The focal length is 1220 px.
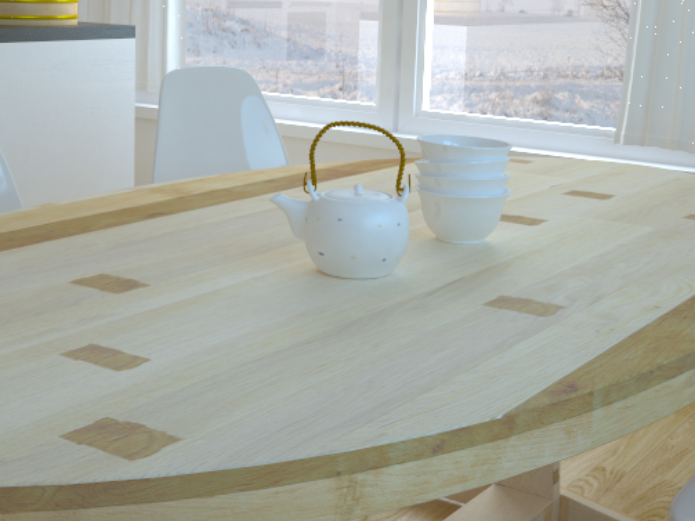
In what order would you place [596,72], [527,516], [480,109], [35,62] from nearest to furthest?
1. [527,516]
2. [35,62]
3. [596,72]
4. [480,109]

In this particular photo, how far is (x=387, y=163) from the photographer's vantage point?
8.81 ft

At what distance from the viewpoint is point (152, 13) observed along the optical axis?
4.99 meters

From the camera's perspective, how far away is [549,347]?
140 centimetres

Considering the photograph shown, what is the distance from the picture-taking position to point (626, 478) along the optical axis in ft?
9.49

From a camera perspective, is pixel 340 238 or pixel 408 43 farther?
pixel 408 43

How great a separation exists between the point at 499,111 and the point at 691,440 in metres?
1.65

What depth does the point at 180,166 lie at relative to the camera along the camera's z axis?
9.61 feet

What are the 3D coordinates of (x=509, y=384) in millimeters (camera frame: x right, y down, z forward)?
(166, 127, 1271)

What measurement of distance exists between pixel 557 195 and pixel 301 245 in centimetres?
70

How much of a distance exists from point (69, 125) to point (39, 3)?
0.37 meters

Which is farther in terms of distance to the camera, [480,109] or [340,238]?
[480,109]

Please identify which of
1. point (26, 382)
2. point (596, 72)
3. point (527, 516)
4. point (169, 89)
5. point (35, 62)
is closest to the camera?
point (26, 382)

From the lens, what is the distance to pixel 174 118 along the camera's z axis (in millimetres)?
2924

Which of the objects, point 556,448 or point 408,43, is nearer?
point 556,448

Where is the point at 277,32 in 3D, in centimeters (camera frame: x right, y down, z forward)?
(-29, -92, 491)

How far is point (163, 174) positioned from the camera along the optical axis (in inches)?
114

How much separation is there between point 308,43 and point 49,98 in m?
1.49

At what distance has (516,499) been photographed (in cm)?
253

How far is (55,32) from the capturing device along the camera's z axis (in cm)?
356

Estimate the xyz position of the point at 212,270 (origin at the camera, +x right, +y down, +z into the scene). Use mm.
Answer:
(-187, 13, 1697)

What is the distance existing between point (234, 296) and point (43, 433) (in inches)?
19.5

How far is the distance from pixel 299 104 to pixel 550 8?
114cm
